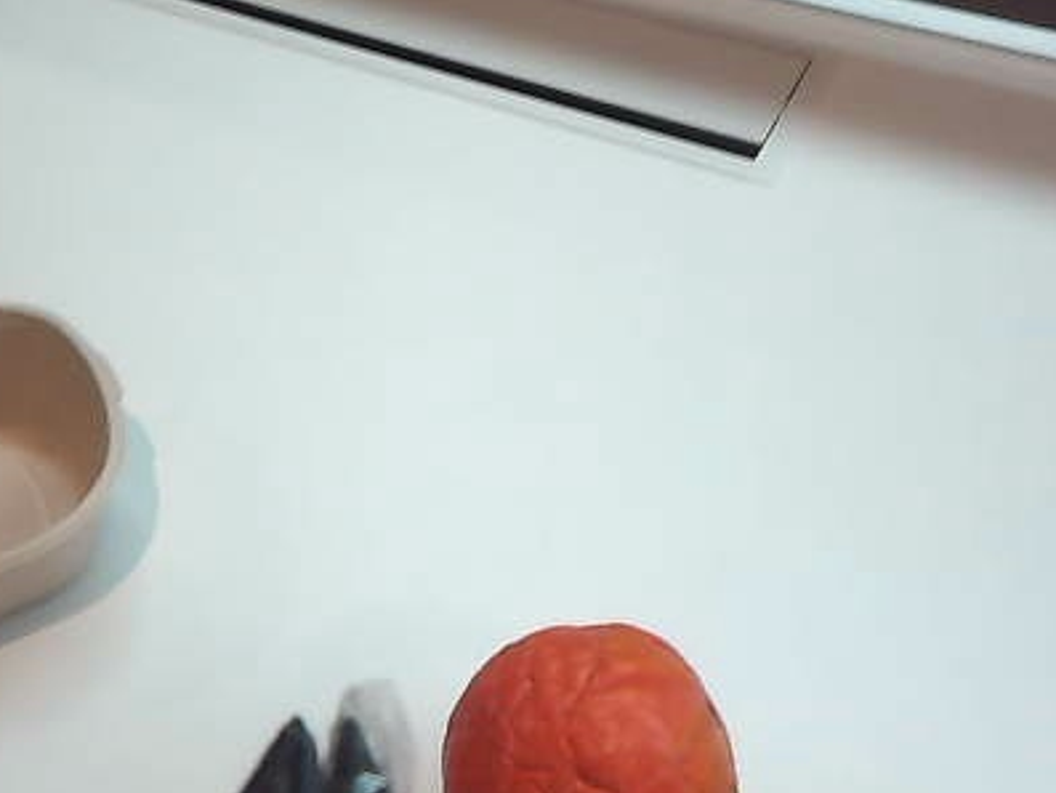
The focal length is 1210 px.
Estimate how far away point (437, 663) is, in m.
0.378
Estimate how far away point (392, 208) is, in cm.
54.2
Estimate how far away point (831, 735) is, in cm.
35.9
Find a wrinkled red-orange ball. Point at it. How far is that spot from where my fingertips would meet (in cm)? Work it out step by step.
Where the fingertips would meet: at (330, 741), depth ≈ 9.6 cm
Wrinkled red-orange ball: at (583, 759), depth ≈ 28.1 cm
Forward = object depth - fingertip depth = 28.1 - 9.6 = 18.5 cm
Right of the fingertips ≈ 4.1 cm
Down from the fingertips ≈ 7.6 cm
Distance = sqrt(forward^2 + right^2 + down^2) = sqrt(18.5^2 + 4.1^2 + 7.6^2) = 20.4 cm
